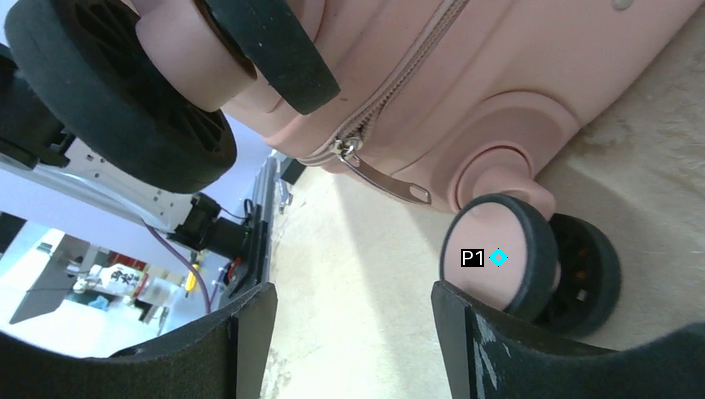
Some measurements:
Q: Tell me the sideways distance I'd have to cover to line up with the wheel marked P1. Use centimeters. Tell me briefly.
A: Maybe 4.9 centimeters to the right.
